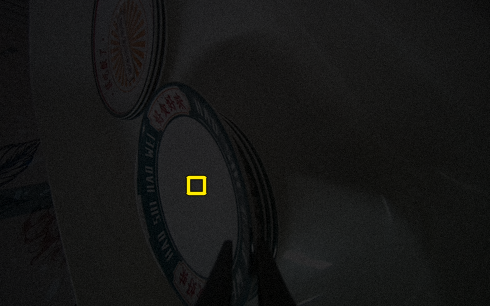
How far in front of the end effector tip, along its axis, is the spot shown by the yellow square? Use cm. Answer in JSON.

{"answer_cm": 7.2}

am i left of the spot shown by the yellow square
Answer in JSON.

{"answer": false}

